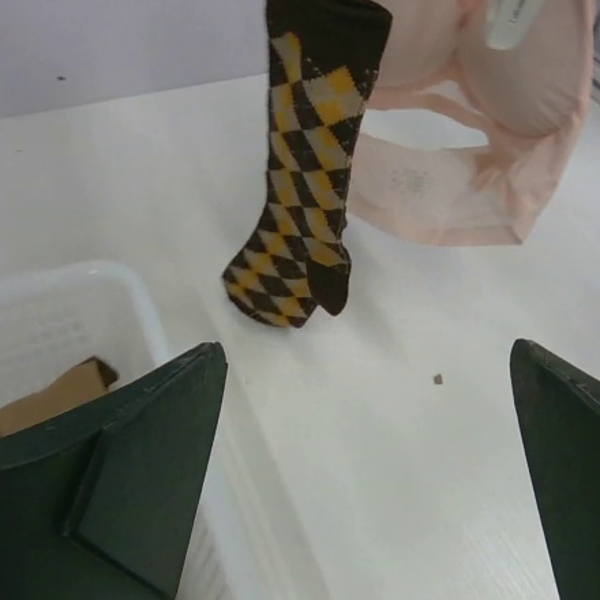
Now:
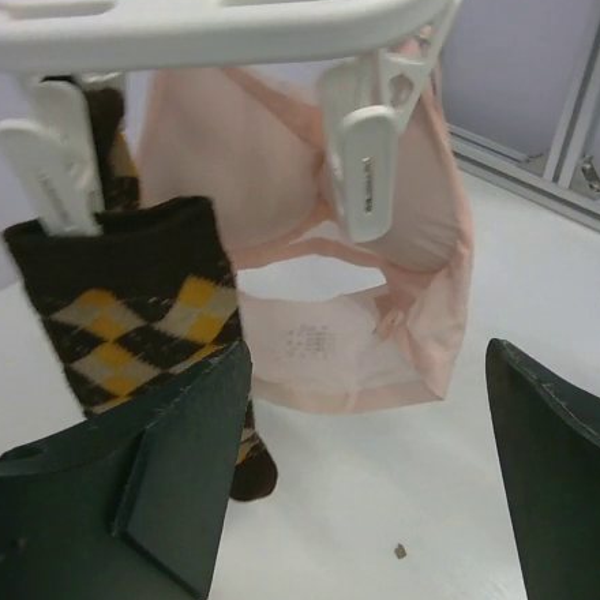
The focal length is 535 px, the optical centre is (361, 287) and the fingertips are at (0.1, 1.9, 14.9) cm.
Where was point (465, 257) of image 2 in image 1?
[575, 125]
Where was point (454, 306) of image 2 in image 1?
[554, 165]
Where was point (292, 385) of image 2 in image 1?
[392, 213]
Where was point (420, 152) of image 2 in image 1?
[572, 29]
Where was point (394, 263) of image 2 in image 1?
[503, 126]
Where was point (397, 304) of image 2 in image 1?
[497, 162]
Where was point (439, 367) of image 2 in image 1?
[527, 215]
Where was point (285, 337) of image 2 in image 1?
[390, 174]
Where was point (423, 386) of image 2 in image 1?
[507, 230]
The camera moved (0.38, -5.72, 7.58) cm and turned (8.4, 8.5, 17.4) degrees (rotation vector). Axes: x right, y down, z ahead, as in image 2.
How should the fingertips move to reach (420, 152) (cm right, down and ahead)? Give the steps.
Same point in image 1: (572, 29)
Lens distortion: small
Corrected for the turn = (572, 29) rotated by (-8.4, -8.5, -17.4) degrees = (410, 92)
Shift in y = 92 - 152 = -60 px
Pixels from centre = 92 - 287 = -195 px
Depth = (focal length * move down - pixels from centre * move ahead) / shift = (535 * (-5.72) - (-195) * 7.58) / (-60) = (-3060.2 - (-1478.1)) / (-60) = -1582.1 / (-60) = 26.4 cm
Right of the camera = (x - centre x) * depth / focal length = (420 - 361) * 26.4 / 535 = 2.9 cm
Down from the camera = (y - centre y) * depth / focal length = (152 - 287) * 26.4 / 535 = -6.7 cm
Offset = (right, down, depth) - fingertips = (2.9, -6.7, 26.4) - (0.1, 1.9, 14.9) = (2.8, -8.6, 11.5) cm
Between the fingers? no
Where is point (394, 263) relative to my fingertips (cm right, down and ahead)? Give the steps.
Same point in image 1: (503, 126)
Lens distortion: small
Corrected for the turn = (503, 126) rotated by (-8.4, -8.5, -17.4) degrees = (379, 189)
Shift in y = 189 - 263 = -74 px
Pixels from centre = 189 - 287 = -98 px
Depth = (focal length * move down - pixels from centre * move ahead) / shift = (535 * (-5.72) - (-98) * 7.58) / (-74) = (-3060.2 - (-742.84)) / (-74) = -2317.36 / (-74) = 31.3 cm
Right of the camera = (x - centre x) * depth / focal length = (394 - 361) * 31.3 / 535 = 1.9 cm
Down from the camera = (y - centre y) * depth / focal length = (263 - 287) * 31.3 / 535 = -1.4 cm
Offset = (right, down, depth) - fingertips = (1.9, -1.4, 31.3) - (0.1, 1.9, 14.9) = (1.8, -3.3, 16.4) cm
Between the fingers? no
